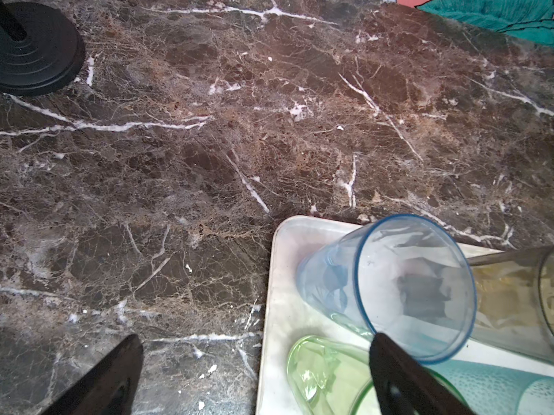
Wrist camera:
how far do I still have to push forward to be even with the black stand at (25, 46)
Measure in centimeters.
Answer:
25.7cm
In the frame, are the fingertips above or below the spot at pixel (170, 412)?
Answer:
Above
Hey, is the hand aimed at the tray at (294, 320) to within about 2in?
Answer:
No
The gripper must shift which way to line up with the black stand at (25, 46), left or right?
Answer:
Left
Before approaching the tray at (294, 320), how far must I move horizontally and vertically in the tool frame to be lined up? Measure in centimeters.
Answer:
Right 4.3cm / down 13.6cm
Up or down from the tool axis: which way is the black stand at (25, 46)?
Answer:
Up
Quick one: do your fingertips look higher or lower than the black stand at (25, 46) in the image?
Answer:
Lower
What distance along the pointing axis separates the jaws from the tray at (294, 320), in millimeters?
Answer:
124mm
